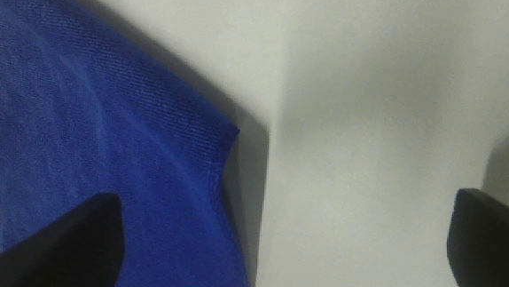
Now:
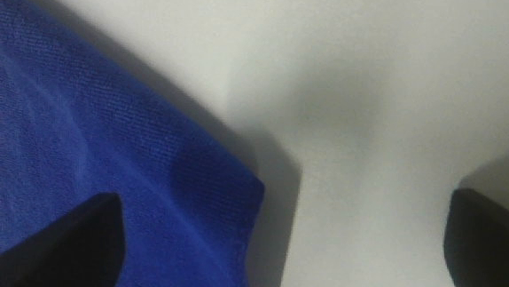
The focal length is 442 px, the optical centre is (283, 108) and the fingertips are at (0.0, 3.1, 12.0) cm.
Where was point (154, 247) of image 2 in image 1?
[159, 192]
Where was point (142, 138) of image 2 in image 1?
[138, 92]
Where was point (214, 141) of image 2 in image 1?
[196, 94]
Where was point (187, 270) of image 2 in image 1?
[185, 211]
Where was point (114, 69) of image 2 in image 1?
[118, 38]
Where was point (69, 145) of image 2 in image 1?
[90, 108]
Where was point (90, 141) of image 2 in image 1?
[102, 101]
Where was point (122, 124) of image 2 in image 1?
[123, 82]
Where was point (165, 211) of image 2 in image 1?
[163, 158]
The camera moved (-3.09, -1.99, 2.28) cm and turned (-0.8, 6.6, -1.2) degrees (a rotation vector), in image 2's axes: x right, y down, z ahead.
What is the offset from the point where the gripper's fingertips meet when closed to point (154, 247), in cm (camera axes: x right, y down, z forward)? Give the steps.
In image 1: (159, 192)
Lens distortion: small
Without the rotation = (159, 192) rotated by (0.8, -6.6, 1.2) degrees = (101, 186)
Parallax in y = 186 − 247 = -61 px
Pixels from centre = 186 − 108 = 78 px
Depth = (focal length × move down − pixels from centre × move ahead) / parallax = (442 × (-1.99) − 78 × 2.28) / (-61) = (-879.58 − 177.84) / (-61) = -1057.42 / (-61) = 17.3 cm
Right of the camera = (x − centre x) × depth / focal length = (154 − 283) × 17.3 / 442 = -5.0 cm
Down from the camera = (y − centre y) × depth / focal length = (247 − 108) × 17.3 / 442 = 5.4 cm
Offset = (right, down, depth) − fingertips = (-5.0, 5.4, 17.3) − (0.0, 3.1, 12.0) = (-5.0, 2.3, 5.3) cm
Between the fingers? no
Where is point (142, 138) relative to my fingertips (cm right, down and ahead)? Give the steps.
In image 1: (138, 92)
Lens distortion: small
Without the rotation = (138, 92) rotated by (0.8, -6.6, 1.2) degrees = (79, 81)
Parallax in x = 79 − 142 = -63 px
Pixels from centre = 79 − 283 = -204 px
Depth = (focal length × move right − pixels from centre × move ahead) / parallax = (442 × (-3.09) − (-204) × 2.28) / (-63) = (-1365.78 − (-465.12)) / (-63) = -900.66 / (-63) = 14.3 cm
Right of the camera = (x − centre x) × depth / focal length = (142 − 283) × 14.3 / 442 = -4.6 cm
Down from the camera = (y − centre y) × depth / focal length = (138 − 108) × 14.3 / 442 = 1.0 cm
Offset = (right, down, depth) − fingertips = (-4.6, 1.0, 14.3) − (0.0, 3.1, 12.0) = (-4.6, -2.1, 2.3) cm
Between the fingers? no
